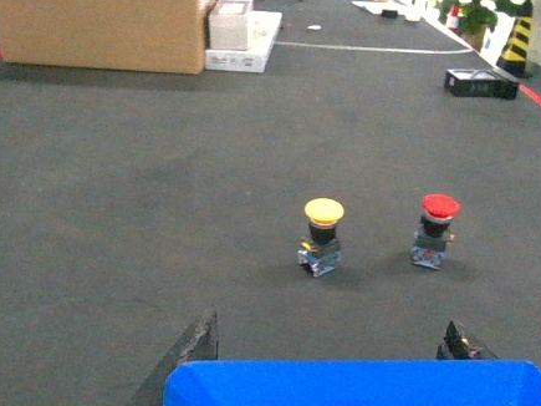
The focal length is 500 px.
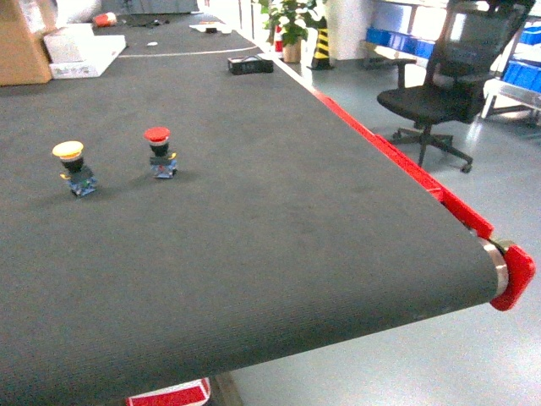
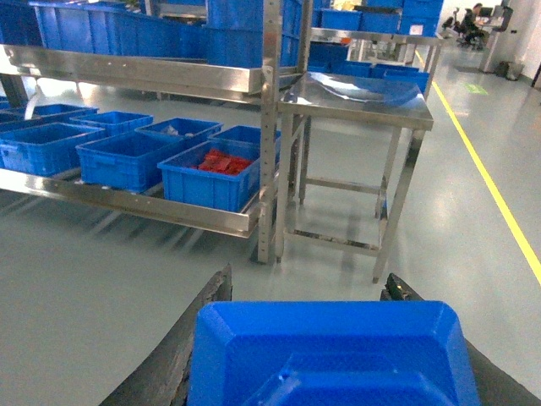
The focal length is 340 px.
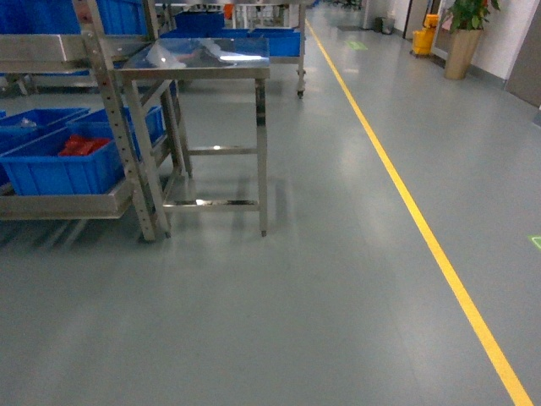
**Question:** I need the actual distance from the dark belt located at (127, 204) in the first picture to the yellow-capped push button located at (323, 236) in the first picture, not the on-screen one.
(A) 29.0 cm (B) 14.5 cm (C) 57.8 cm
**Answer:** (A) 29.0 cm

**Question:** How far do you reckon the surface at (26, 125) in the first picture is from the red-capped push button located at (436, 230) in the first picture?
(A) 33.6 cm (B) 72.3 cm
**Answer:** (B) 72.3 cm

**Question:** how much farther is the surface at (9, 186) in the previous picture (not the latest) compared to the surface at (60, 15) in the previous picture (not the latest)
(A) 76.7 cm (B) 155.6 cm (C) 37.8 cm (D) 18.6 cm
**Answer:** (C) 37.8 cm

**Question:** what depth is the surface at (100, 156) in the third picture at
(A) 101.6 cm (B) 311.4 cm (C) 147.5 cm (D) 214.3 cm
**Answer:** (C) 147.5 cm

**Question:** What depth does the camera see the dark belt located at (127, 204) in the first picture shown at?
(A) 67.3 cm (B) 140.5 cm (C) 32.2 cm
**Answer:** (A) 67.3 cm

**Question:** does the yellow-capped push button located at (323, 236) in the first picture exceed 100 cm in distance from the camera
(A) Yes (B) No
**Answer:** (B) No

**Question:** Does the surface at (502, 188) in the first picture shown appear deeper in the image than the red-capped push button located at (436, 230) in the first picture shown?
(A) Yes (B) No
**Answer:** (A) Yes

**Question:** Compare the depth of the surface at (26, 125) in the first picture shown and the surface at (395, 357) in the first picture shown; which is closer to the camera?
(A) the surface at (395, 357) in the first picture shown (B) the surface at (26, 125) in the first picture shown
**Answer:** (A) the surface at (395, 357) in the first picture shown

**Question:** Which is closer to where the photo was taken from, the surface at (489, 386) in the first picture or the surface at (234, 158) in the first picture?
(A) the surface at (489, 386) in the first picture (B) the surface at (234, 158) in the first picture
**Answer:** (A) the surface at (489, 386) in the first picture

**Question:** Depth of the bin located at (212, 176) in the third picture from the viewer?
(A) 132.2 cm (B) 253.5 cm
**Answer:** (A) 132.2 cm

